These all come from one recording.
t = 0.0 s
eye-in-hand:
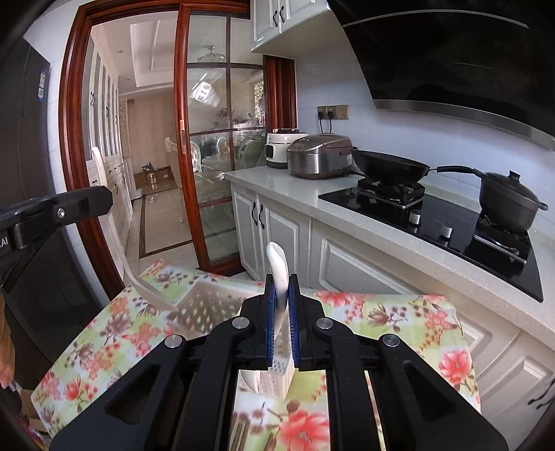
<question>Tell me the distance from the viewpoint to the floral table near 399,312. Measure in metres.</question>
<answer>Roughly 0.37 m</answer>
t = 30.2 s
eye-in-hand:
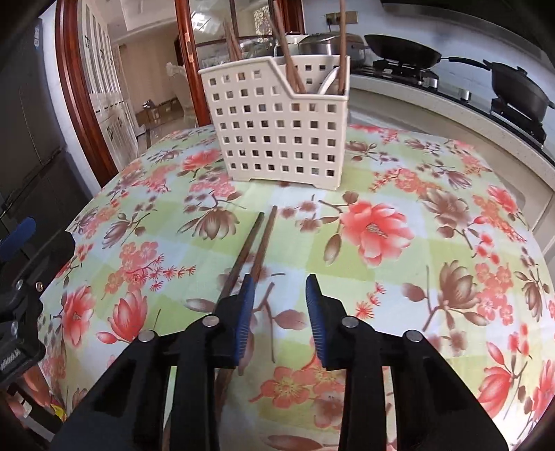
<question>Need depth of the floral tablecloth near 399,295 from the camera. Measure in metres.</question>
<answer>Roughly 0.14 m</answer>
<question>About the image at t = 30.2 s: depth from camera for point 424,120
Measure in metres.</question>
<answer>Roughly 0.39 m</answer>
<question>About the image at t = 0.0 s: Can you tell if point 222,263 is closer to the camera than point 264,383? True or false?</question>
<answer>False</answer>
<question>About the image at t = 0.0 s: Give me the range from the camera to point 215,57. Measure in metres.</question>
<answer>Roughly 1.07 m</answer>
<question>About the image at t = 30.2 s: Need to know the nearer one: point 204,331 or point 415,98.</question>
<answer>Point 204,331</answer>
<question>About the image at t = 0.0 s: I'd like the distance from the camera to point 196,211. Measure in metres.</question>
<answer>Roughly 1.39 m</answer>
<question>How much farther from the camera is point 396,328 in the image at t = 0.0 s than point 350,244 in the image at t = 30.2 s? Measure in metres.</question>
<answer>0.16 m</answer>
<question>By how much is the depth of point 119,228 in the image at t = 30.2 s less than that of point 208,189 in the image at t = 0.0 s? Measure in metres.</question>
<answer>1.20 m</answer>
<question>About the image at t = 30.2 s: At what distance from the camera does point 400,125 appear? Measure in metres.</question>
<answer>Roughly 0.47 m</answer>
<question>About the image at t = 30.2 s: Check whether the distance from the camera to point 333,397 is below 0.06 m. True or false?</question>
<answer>False</answer>
